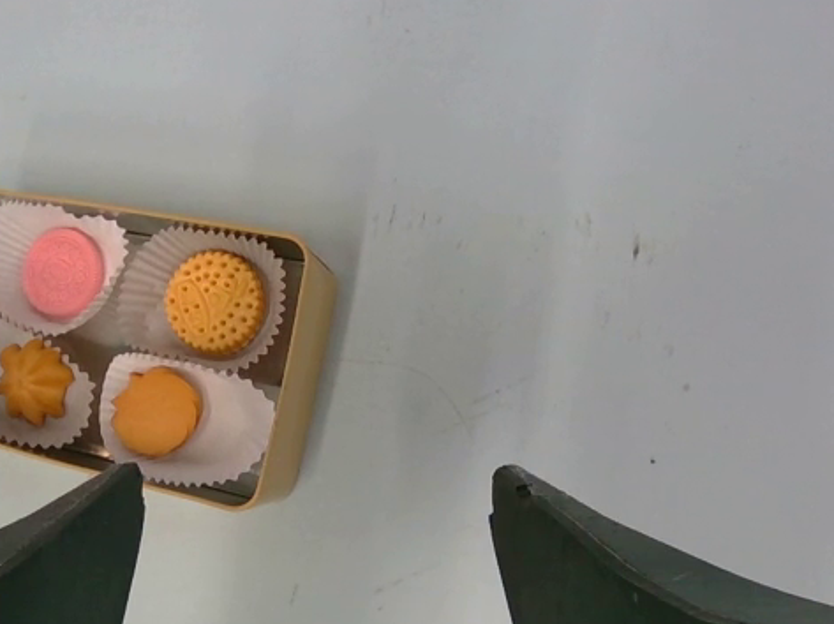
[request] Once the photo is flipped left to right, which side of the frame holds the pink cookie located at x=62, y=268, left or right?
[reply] right
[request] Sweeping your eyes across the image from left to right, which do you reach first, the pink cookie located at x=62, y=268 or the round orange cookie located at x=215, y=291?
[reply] the pink cookie
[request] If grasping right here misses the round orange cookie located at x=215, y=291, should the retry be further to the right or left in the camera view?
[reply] left
